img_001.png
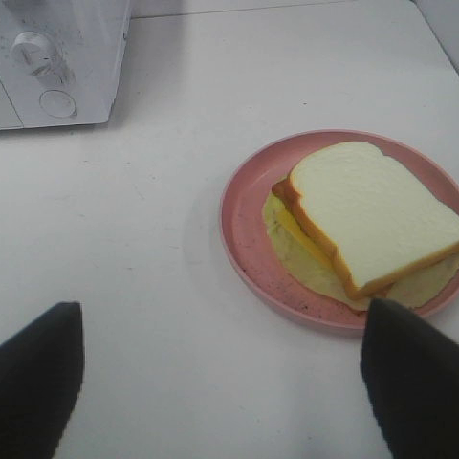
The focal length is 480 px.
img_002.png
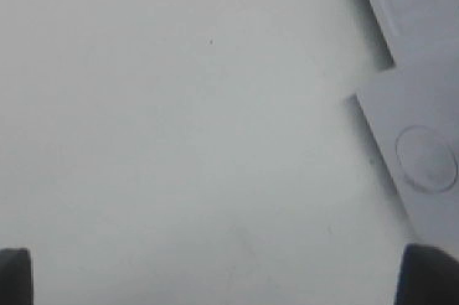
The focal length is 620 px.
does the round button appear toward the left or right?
right
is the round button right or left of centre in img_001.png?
left
